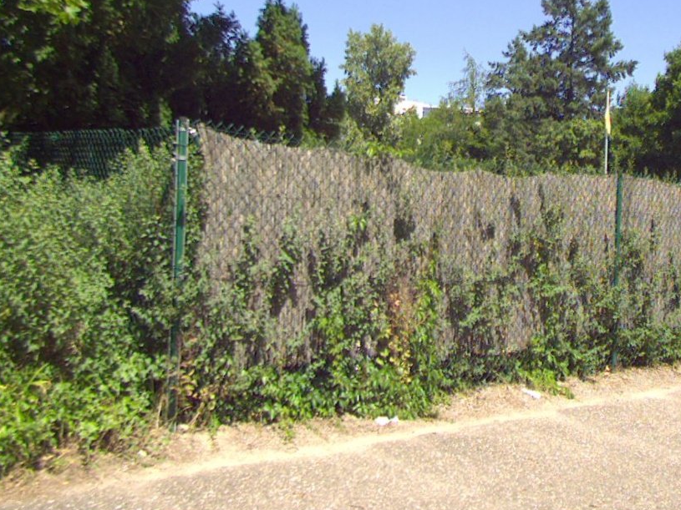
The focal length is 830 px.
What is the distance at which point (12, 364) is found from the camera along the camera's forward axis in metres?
4.75

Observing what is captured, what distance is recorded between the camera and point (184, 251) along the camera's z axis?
5.02 meters

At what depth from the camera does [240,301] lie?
17.1ft

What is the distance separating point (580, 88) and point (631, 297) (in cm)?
5315

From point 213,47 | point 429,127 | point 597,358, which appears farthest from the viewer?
point 429,127

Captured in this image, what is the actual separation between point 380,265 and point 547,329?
191 centimetres

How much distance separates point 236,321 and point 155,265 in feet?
1.90

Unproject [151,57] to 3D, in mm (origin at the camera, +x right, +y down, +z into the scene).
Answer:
(-2022, -2067, 9189)

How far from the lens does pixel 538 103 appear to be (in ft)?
188

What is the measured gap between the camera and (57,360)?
4783 millimetres

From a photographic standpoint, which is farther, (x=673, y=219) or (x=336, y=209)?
(x=673, y=219)

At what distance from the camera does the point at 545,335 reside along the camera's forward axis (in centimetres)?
675

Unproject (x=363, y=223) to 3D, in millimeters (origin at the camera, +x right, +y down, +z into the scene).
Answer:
(170, -213, 5717)

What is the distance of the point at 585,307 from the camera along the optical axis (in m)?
7.16

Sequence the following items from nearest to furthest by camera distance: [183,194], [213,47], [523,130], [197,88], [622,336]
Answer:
[183,194] < [622,336] < [213,47] < [197,88] < [523,130]

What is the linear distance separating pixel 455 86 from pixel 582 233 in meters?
67.1

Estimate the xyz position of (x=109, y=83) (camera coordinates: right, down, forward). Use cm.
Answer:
(-226, -163, 844)

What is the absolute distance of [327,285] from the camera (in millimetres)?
5624

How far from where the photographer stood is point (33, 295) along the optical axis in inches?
185

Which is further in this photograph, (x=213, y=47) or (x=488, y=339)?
(x=213, y=47)

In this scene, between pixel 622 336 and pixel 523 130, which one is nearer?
pixel 622 336

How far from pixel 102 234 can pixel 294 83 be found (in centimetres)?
329

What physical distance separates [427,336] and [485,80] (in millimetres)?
71122
